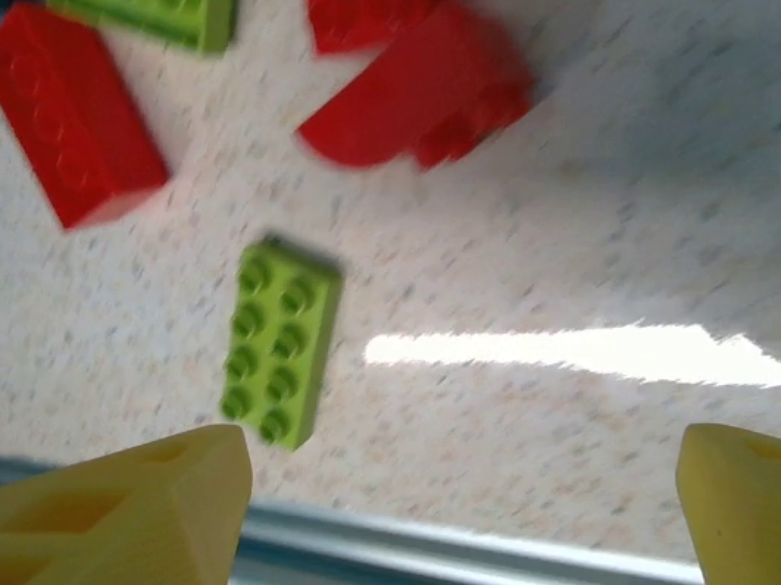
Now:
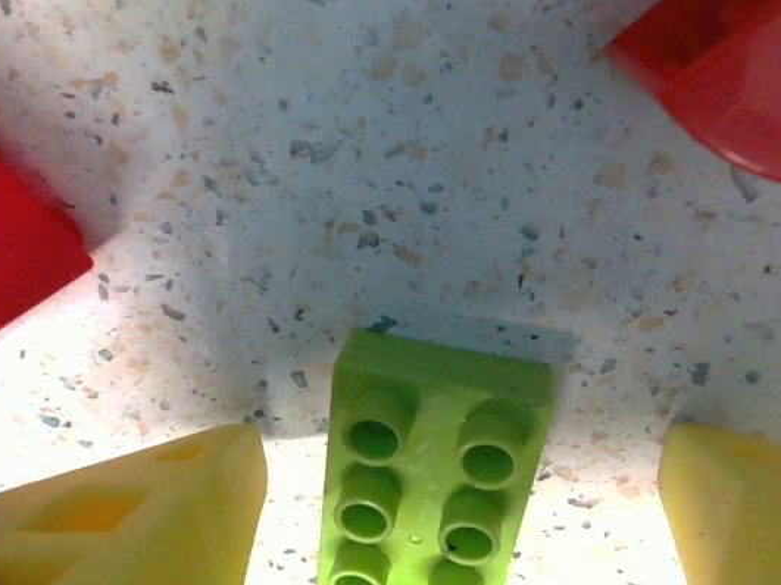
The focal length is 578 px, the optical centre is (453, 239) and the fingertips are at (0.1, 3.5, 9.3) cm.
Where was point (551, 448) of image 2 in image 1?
[341, 327]
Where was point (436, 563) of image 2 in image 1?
[277, 371]
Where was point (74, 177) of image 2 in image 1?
[170, 143]
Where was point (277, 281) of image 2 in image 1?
[236, 211]
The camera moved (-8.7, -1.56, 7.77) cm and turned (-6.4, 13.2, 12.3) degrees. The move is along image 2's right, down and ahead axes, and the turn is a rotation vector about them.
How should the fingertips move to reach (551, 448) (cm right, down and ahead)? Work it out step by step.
Match in image 1: (341, 327)
Lens distortion: small
With the camera's turn undone = (341, 327) rotated by (6.4, -13.2, -12.3) degrees = (214, 304)
Parallax in x = 214 − 551 = -337 px
Pixels from centre = 214 − 453 = -239 px
Depth = (focal length × move right − pixels from centre × move ahead) / parallax = (578 × (-8.7) − (-239) × 7.77) / (-337) = (-5028.6 − (-1857.03)) / (-337) = -3171.57 / (-337) = 9.4 cm
Right of the camera = (x − centre x) × depth / focal length = (551 − 453) × 9.4 / 578 = 1.6 cm
Down from the camera = (y − centre y) × depth / focal length = (448 − 239) × 9.4 / 578 = 3.4 cm
From the fingertips = (right, down, depth) − fingertips = (1.6, 3.4, 9.4) − (0.1, 3.5, 9.3) = (1.5, -0.1, 0.1) cm
Would closing now pinch that exact spot? yes
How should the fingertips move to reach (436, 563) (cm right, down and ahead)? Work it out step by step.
Match in image 1: (277, 371)
Lens distortion: small
With the camera's turn undone = (277, 371) rotated by (6.4, -13.2, -12.3) degrees = (154, 366)
Parallax in x = 154 − 436 = -282 px
Pixels from centre = 154 − 453 = -299 px
Depth = (focal length × move right − pixels from centre × move ahead) / parallax = (578 × (-8.7) − (-299) × 7.77) / (-282) = (-5028.6 − (-2323.23)) / (-282) = -2705.37 / (-282) = 9.6 cm
Right of the camera = (x − centre x) × depth / focal length = (436 − 453) × 9.6 / 578 = -0.3 cm
Down from the camera = (y − centre y) × depth / focal length = (563 − 239) × 9.6 / 578 = 5.4 cm
From the fingertips = (right, down, depth) − fingertips = (-0.3, 5.4, 9.6) − (0.1, 3.5, 9.3) = (-0.4, 1.9, 0.3) cm
Would closing now pinch that exact spot? no
